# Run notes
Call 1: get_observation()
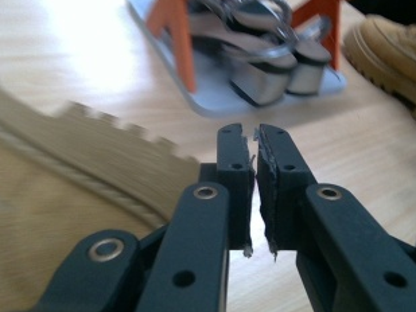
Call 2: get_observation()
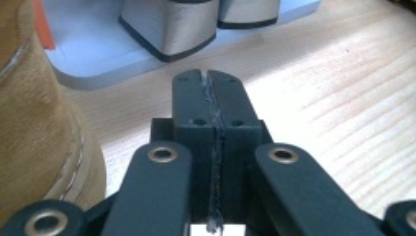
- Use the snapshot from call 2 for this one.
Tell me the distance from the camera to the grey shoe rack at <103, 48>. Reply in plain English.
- 22.1 cm.
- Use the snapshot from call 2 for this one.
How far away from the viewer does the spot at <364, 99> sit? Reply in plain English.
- That's 26.5 cm.
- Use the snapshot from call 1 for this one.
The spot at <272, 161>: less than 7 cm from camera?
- No.
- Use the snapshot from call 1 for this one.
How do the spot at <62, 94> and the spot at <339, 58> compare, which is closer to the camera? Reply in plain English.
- Pretty sure it's the spot at <62, 94>.
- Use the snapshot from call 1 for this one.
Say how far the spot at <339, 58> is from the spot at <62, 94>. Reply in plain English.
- About 41.4 cm.
